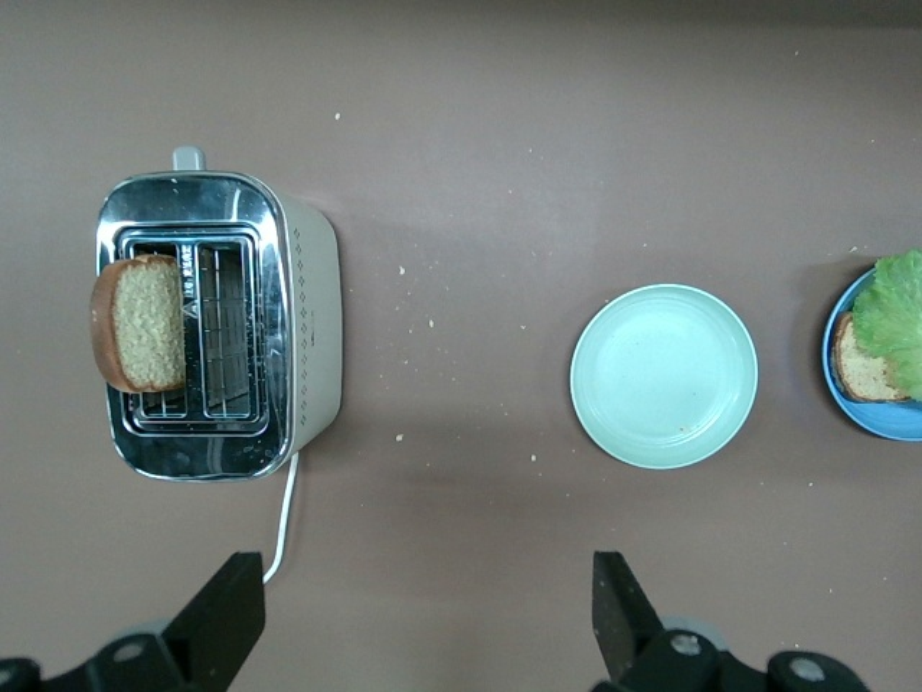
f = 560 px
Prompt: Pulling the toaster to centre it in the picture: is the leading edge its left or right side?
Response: Right

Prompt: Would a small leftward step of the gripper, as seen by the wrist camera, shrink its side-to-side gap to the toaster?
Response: Yes

